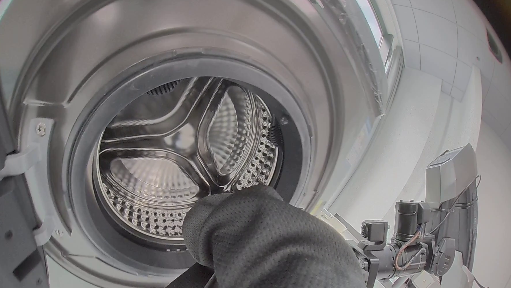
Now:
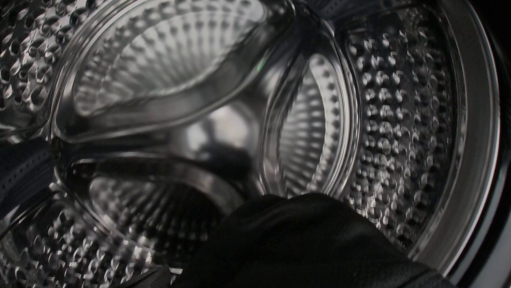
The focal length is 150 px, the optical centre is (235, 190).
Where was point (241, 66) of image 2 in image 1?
[186, 108]
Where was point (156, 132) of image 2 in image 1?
[152, 139]
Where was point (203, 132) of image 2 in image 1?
[171, 138]
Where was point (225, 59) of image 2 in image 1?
[179, 105]
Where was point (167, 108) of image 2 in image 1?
[156, 129]
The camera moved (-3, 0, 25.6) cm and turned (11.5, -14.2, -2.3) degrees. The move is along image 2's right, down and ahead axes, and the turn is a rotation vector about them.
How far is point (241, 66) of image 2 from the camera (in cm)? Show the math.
Match in image 1: (186, 108)
Lens distortion: too large to triangulate
Depth by eye ≈ 13.4 cm
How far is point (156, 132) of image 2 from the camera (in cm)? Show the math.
Match in image 1: (152, 139)
Lens distortion: too large to triangulate
Depth by eye ≈ 14.6 cm
